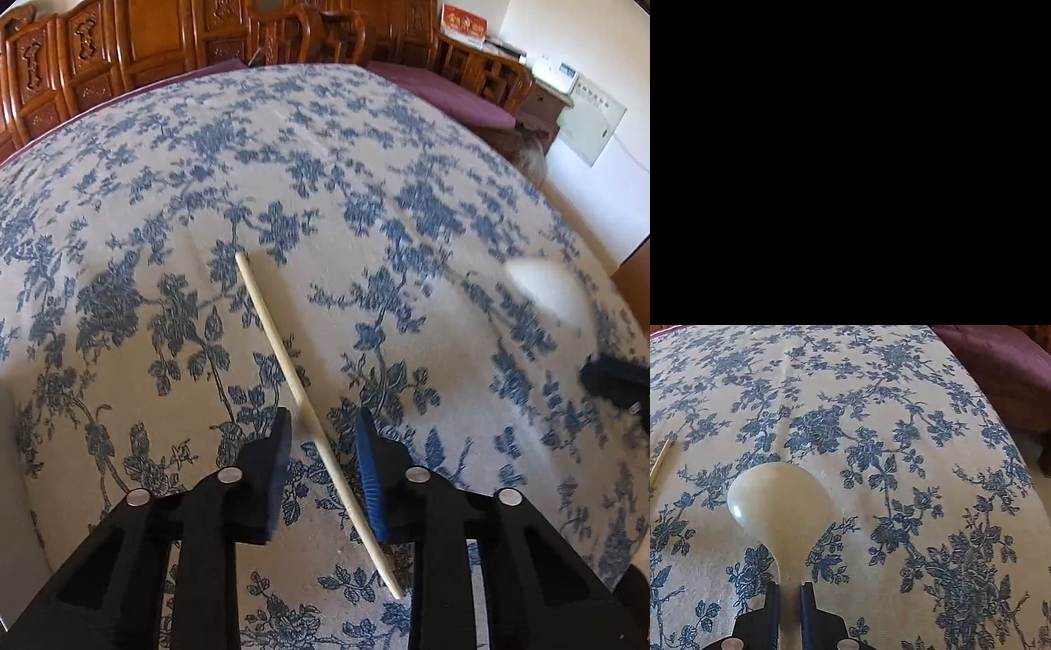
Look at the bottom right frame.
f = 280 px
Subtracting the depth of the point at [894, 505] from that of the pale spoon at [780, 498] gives -7.3 centimeters.
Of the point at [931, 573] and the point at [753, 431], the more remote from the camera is the point at [753, 431].
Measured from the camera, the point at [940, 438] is 24.2 centimeters away.
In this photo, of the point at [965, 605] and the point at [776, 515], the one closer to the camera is the point at [776, 515].
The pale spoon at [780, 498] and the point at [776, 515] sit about 0.8 centimeters from each other.
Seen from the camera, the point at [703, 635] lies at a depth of 12.7 centimeters.
